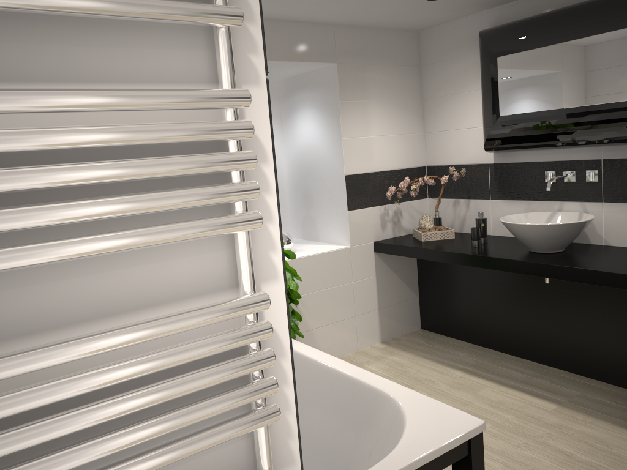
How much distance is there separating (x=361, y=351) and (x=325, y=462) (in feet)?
6.46

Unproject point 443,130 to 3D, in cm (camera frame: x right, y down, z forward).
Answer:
(107, -71, 447)

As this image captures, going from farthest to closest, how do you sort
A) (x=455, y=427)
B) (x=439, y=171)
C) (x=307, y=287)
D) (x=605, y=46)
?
(x=439, y=171) → (x=307, y=287) → (x=605, y=46) → (x=455, y=427)

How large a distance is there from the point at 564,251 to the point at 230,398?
10.8 feet

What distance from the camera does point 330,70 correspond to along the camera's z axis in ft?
13.6

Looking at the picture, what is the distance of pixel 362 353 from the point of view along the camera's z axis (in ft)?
14.0

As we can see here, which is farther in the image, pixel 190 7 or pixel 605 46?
pixel 605 46

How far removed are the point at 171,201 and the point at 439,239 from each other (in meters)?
3.83

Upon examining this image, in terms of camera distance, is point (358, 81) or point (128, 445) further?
point (358, 81)

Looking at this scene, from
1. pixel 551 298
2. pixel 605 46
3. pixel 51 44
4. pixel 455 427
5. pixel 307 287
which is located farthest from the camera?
pixel 307 287

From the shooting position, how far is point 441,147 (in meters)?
4.51

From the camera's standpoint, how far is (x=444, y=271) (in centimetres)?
441

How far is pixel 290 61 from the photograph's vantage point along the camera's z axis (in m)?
3.84

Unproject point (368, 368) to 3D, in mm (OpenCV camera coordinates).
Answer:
(400, 1108, 3966)

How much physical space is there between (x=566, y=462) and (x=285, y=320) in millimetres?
2539

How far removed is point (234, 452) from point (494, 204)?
3807 mm

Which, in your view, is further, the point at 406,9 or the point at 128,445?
the point at 406,9

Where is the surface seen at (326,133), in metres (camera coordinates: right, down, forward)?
(0.10, -0.67, 4.29)

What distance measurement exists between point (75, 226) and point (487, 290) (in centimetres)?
390

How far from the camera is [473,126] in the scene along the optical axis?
4.22 m

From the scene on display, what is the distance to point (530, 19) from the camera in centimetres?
353

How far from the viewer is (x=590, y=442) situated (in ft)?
9.17

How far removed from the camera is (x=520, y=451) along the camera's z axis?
2.76m
